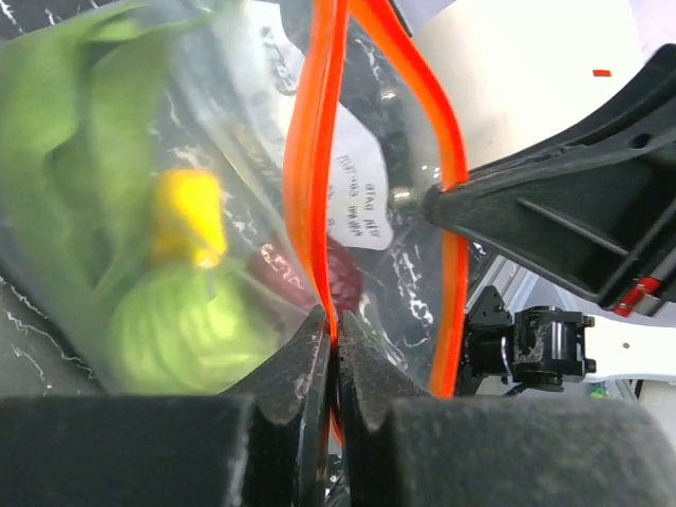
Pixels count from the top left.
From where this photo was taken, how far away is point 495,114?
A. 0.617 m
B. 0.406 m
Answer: B
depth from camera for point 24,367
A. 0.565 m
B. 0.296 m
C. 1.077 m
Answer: B
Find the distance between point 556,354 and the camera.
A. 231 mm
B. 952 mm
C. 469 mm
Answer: C
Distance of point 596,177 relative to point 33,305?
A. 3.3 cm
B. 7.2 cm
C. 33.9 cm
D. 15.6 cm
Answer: C
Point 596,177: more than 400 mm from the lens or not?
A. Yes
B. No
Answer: B
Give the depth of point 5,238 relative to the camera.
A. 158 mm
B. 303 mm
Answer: B
